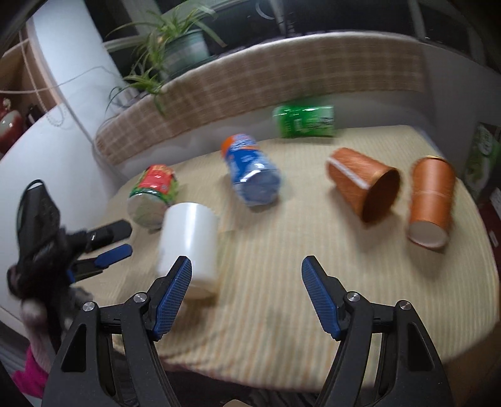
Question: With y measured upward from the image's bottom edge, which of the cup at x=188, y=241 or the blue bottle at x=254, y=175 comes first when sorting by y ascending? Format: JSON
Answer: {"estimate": "the cup"}

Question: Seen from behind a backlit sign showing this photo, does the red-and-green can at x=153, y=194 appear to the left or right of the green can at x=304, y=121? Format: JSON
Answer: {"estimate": "right"}

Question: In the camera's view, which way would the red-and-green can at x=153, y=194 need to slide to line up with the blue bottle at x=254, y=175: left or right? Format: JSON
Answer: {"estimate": "right"}

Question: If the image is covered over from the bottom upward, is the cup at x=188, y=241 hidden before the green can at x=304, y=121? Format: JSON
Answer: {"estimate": "yes"}

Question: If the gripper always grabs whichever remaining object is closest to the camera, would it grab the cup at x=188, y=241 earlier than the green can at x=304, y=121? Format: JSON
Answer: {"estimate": "yes"}

